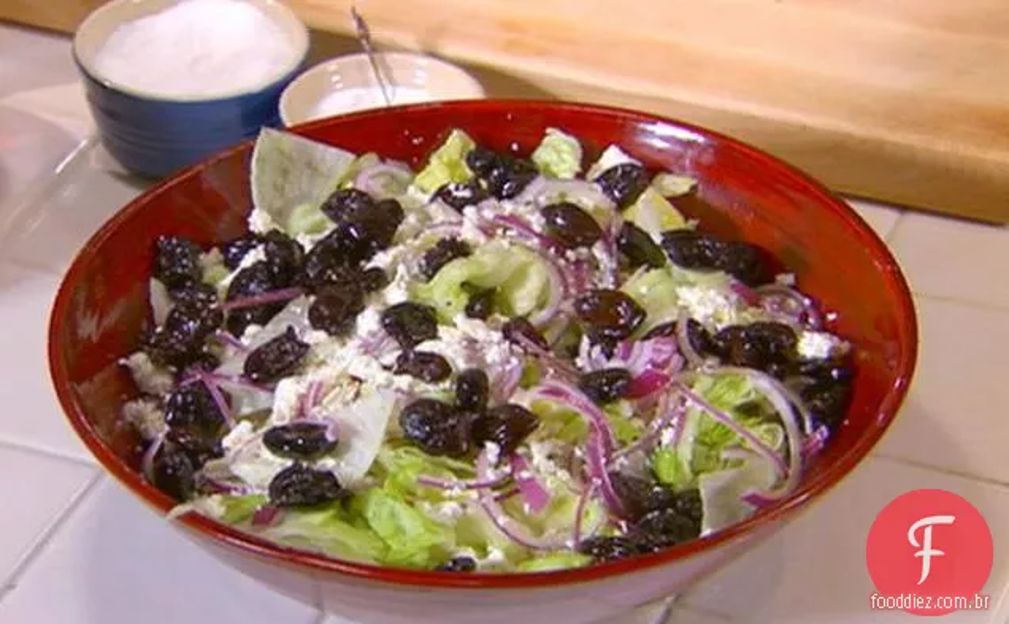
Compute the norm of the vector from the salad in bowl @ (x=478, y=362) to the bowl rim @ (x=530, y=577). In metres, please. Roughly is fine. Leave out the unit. 0.13
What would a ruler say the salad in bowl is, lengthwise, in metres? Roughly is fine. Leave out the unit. 0.29
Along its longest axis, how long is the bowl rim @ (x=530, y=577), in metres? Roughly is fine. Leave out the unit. 0.31
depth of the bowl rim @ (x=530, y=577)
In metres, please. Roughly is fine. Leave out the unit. 0.92
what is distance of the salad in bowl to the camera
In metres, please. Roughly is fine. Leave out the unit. 1.03
